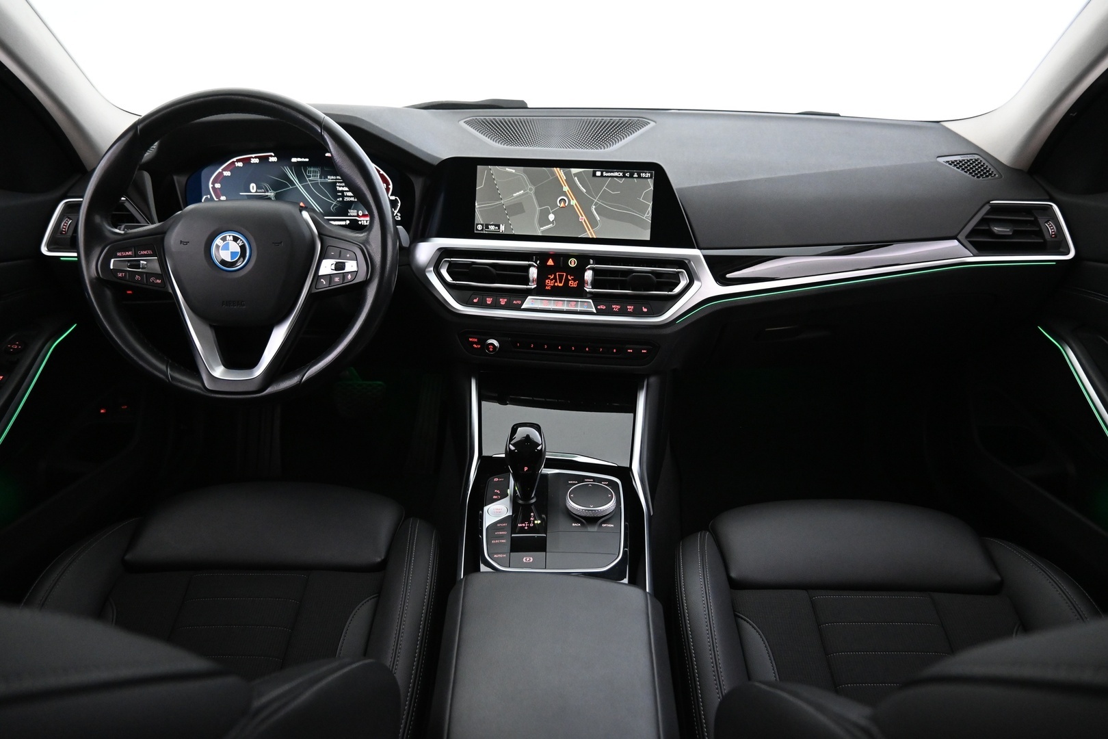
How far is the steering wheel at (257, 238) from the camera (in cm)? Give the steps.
Edges: (78, 244), (400, 244)
Real span ~ 39.3 cm
Apparent span = 400 - 78 = 322 px
Focal length ~ 740 px
Depth = focal length * real span / apparent span = 740 * 39.3 / 322 = 90.3 cm
